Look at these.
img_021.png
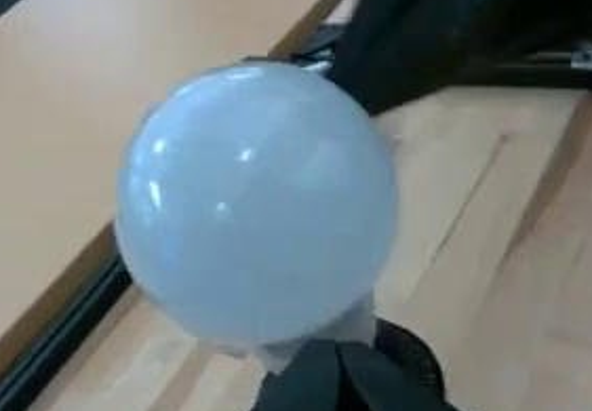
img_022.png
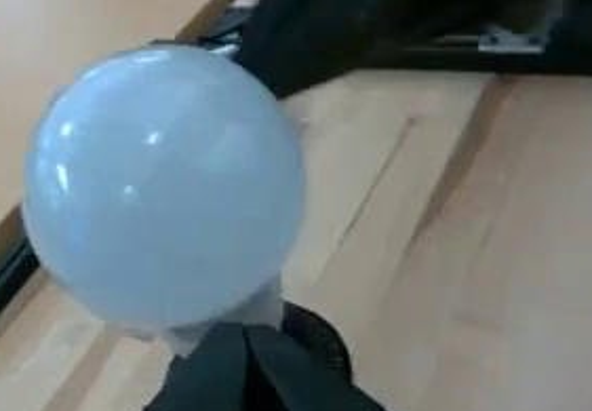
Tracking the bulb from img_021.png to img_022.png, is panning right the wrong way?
Yes
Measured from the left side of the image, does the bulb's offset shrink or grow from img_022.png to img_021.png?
Grow
